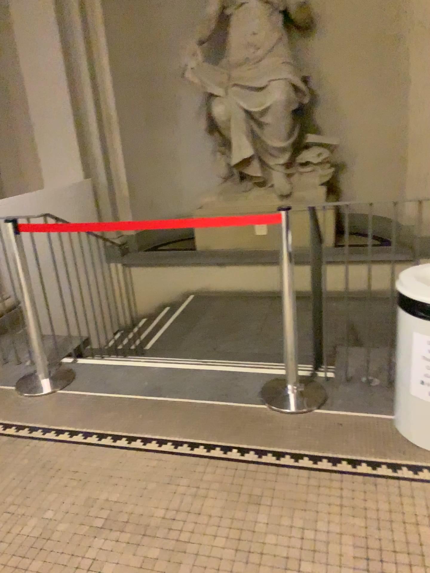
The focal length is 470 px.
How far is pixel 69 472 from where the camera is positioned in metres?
2.12

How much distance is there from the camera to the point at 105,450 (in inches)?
88.5

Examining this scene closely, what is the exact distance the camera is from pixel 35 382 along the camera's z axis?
2893 millimetres

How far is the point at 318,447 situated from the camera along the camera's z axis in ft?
6.90

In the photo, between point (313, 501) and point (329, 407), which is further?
point (329, 407)

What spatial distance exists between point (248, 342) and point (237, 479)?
235 centimetres

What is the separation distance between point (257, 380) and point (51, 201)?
10.3 feet

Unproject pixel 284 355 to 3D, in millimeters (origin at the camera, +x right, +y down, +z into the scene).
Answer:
(373, 401, 2496)

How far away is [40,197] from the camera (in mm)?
4691

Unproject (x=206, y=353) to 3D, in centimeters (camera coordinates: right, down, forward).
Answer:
(-7, 64, 412)

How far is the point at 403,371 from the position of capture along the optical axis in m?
2.03

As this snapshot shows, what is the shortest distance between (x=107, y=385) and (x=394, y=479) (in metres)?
1.68

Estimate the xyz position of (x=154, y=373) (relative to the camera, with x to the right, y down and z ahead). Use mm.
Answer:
(-364, 574, 2889)

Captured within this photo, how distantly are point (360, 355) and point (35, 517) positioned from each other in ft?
6.13

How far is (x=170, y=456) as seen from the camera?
7.06 feet

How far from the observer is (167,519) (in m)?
1.80

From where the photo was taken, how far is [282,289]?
240 cm

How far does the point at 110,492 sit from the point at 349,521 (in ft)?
3.16

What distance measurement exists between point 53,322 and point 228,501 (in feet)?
11.3
